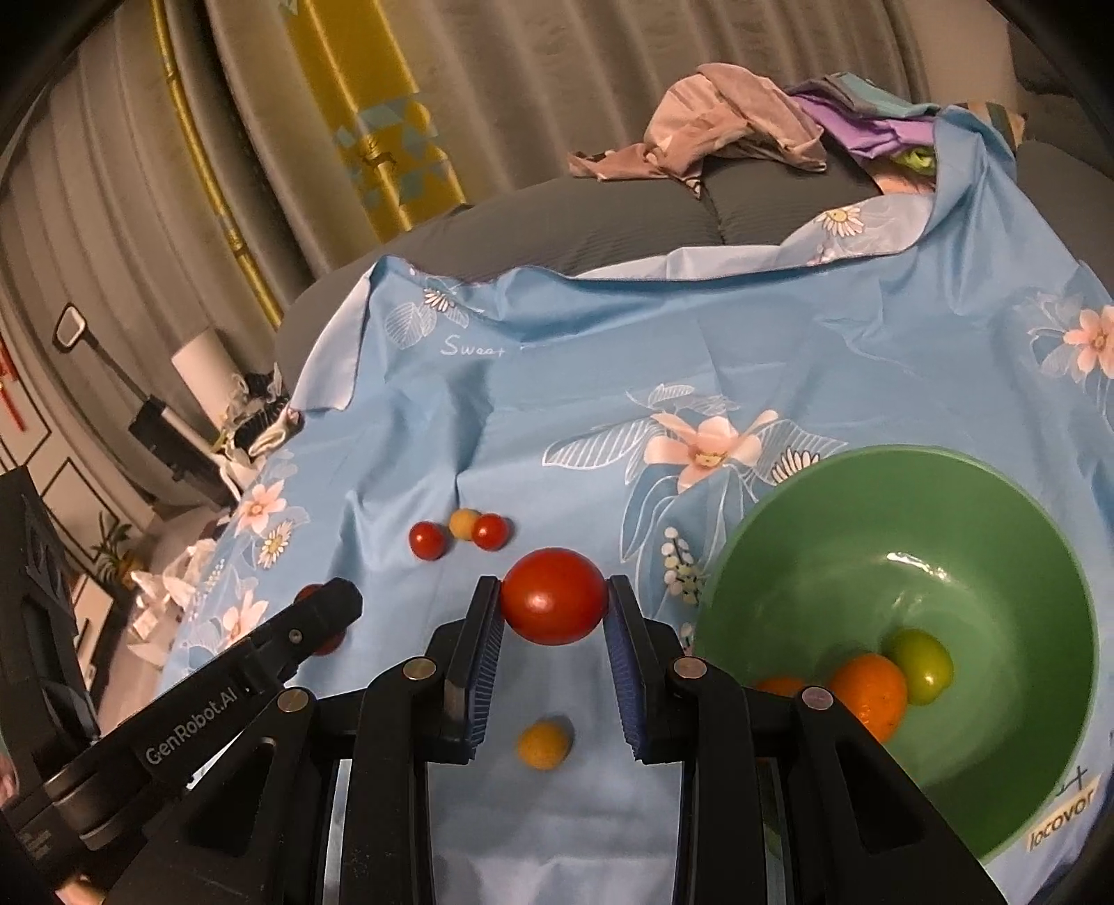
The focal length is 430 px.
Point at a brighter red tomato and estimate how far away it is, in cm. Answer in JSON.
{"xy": [554, 604], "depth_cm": 10.4}
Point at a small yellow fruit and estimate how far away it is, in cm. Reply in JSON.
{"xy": [544, 743], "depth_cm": 18.6}
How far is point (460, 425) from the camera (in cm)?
40.2
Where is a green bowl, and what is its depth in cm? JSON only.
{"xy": [822, 502], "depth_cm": 18.9}
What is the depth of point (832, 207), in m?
0.396
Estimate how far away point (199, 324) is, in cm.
90.6
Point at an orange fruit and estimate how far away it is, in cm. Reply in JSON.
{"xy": [871, 693], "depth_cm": 12.7}
